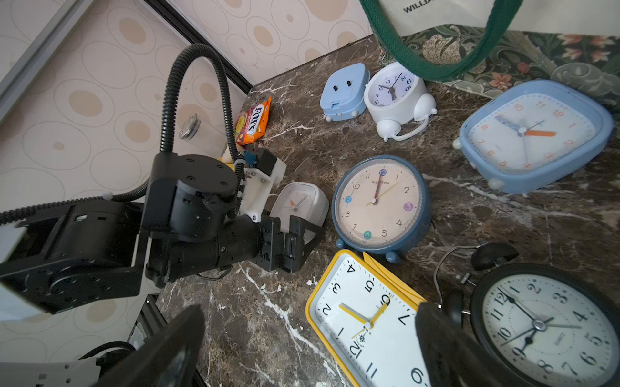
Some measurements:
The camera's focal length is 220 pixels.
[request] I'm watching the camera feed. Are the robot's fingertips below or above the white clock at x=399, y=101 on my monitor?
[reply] below
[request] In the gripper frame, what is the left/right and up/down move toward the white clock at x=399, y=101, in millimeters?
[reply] right 126 mm / up 58 mm
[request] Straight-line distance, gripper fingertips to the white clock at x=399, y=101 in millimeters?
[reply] around 302 mm
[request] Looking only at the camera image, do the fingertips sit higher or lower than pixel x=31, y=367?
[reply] higher
